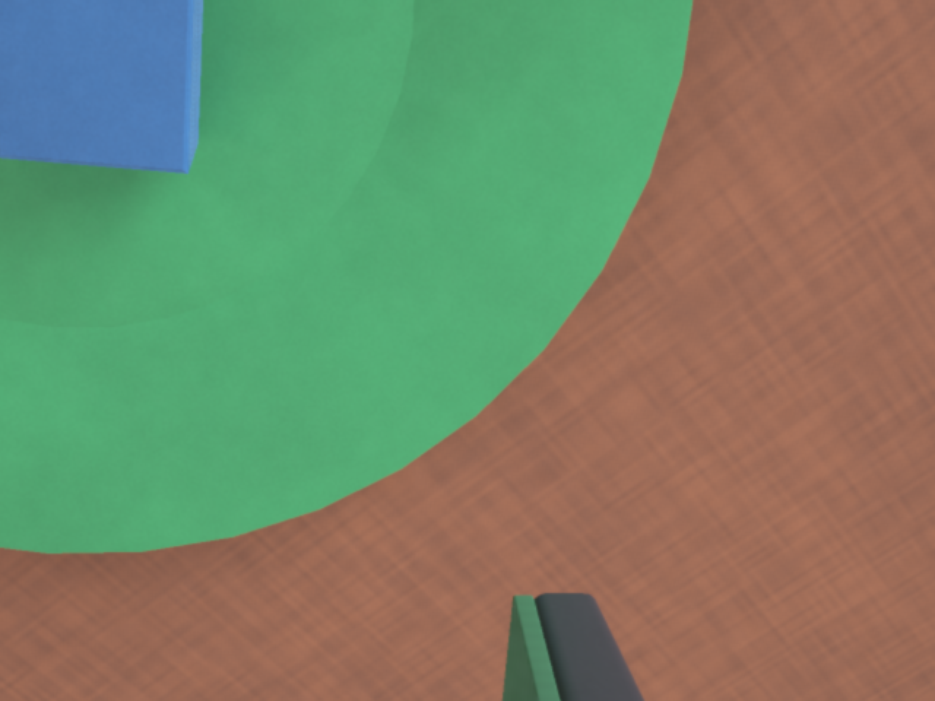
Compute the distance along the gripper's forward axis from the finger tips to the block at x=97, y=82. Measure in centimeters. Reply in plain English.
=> The axial distance from the jaws to the block at x=97, y=82 is 9.7 centimeters.
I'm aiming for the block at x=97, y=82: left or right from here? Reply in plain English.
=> Horizontally, the block at x=97, y=82 is offset from the gripper to the left.
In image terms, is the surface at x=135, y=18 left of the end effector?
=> Yes
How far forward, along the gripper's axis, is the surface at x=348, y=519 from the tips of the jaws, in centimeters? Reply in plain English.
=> To be level with the surface at x=348, y=519, the gripper must still advance 13.2 centimeters.
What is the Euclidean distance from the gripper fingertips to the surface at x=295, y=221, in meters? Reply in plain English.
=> Measured from the fingertips, the surface at x=295, y=221 is 0.124 meters away.
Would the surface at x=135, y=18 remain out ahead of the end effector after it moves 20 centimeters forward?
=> No
